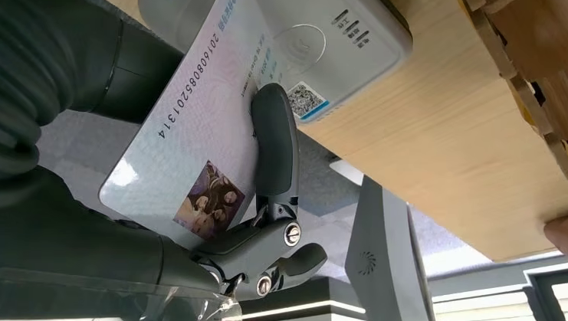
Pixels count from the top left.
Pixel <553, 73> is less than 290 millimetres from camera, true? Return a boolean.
true
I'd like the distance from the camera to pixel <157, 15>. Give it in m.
0.158 metres
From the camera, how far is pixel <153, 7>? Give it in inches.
6.1 inches
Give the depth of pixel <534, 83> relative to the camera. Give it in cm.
14.9 centimetres
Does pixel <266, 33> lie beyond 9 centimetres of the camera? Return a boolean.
true
